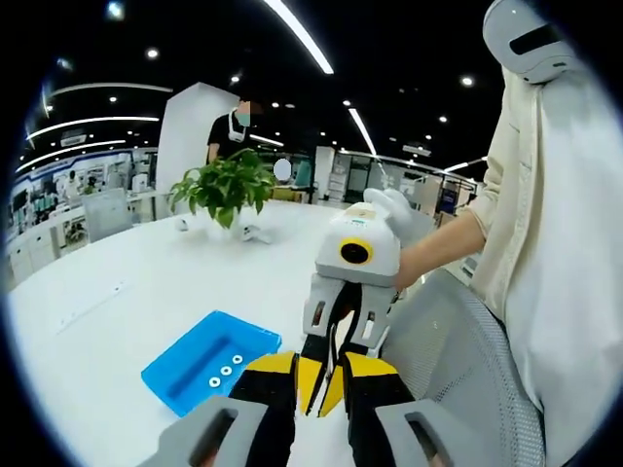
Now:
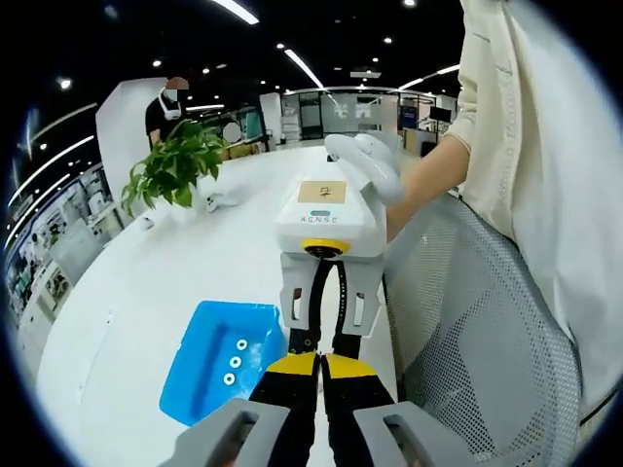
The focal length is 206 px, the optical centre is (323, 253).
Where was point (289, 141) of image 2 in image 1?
[331, 199]
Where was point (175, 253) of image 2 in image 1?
[201, 263]
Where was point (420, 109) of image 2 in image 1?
[460, 194]
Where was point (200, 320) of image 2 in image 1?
[207, 325]
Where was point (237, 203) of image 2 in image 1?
[270, 242]
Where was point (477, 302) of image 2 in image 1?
[460, 375]
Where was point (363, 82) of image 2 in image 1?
[413, 157]
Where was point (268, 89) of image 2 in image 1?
[325, 142]
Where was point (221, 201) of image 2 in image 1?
[256, 235]
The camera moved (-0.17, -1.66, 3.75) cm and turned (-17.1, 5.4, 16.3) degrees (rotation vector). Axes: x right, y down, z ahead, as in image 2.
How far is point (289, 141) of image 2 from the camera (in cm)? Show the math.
In image 1: (331, 199)
Lens distortion: too large to triangulate
Estimated depth ≈ 492.3 cm
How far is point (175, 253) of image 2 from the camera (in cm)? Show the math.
In image 1: (201, 263)
Lens distortion: too large to triangulate
Estimated depth ≈ 44.3 cm
